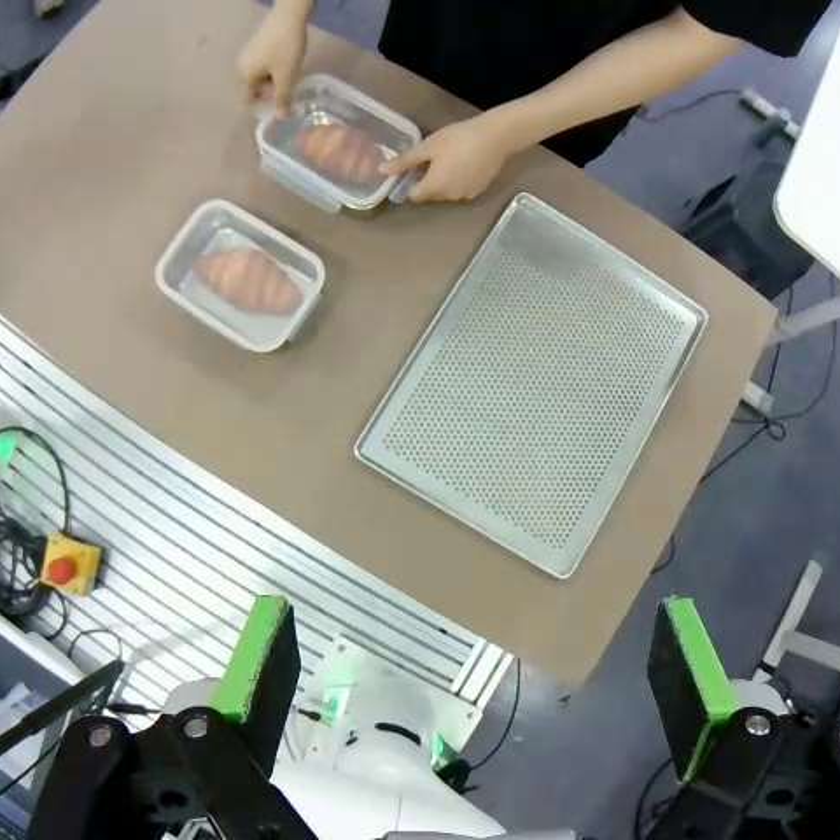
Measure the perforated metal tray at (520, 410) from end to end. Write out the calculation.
True size ≈ 40.6 cm
Edge pixels: (458, 518), (620, 252)
Size in the image = sqrt((620 - 458)^2 + (518 - 252)^2) = 311 px
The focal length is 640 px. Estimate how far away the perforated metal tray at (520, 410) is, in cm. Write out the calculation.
Depth = focal length * true size / size in the image = 640 * 40.6 / 311 = 83.5 cm
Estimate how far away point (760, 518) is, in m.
1.74
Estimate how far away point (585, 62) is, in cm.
63.5
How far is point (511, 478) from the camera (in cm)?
77.0
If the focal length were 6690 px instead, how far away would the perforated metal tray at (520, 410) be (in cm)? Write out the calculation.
Depth = focal length * true size / size in the image = 6690 * 40.6 / 311 = 873.4 cm
